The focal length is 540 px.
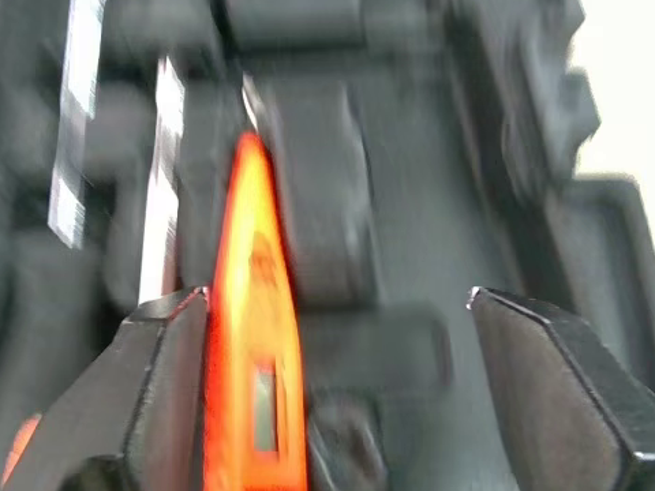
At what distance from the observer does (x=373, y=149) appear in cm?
13.5

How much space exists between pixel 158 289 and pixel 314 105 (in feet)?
0.176

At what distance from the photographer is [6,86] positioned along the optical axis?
123 millimetres

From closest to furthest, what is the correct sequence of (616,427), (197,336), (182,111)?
1. (616,427)
2. (197,336)
3. (182,111)

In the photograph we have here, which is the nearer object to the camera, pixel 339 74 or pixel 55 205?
pixel 55 205

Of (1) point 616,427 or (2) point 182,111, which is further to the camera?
(2) point 182,111

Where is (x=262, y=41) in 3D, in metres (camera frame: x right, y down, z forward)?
(-0.017, -0.052, 0.140)

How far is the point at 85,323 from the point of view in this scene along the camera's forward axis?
0.104m

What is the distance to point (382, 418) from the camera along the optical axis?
110 mm

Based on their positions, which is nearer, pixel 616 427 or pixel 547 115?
pixel 616 427

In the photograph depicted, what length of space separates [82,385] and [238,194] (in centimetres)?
5.7

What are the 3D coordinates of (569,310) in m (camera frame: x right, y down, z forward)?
(0.048, 0.013, 0.108)

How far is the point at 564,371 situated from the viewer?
7.3cm

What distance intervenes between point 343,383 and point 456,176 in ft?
0.188

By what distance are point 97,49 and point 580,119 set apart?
0.371 ft

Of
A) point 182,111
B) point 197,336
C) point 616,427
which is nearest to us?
point 616,427

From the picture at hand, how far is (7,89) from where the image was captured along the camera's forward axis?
123mm

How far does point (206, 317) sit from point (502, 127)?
0.078 meters

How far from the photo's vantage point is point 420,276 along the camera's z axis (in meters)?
0.123

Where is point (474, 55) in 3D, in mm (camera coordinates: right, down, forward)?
(35, -46, 136)

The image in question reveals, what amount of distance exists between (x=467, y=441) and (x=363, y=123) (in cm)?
7.9

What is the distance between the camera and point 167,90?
128 mm

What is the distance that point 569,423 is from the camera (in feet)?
0.232
